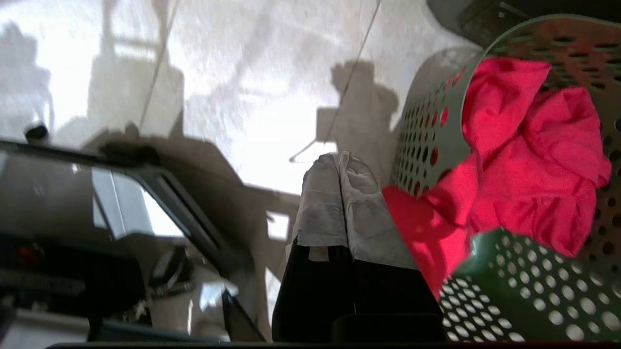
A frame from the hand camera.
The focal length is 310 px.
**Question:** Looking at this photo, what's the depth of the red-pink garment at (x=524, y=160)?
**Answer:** About 40.6cm.

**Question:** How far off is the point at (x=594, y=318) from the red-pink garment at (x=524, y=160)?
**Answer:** About 20.5cm.

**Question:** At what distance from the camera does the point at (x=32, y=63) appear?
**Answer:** About 57.6cm.

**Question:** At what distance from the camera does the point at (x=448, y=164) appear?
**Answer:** About 27.5cm.

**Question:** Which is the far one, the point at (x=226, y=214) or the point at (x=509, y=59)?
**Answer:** The point at (x=226, y=214).

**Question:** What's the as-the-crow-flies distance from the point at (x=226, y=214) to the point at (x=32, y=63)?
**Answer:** About 45.5cm.

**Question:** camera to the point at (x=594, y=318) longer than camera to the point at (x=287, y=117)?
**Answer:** No.

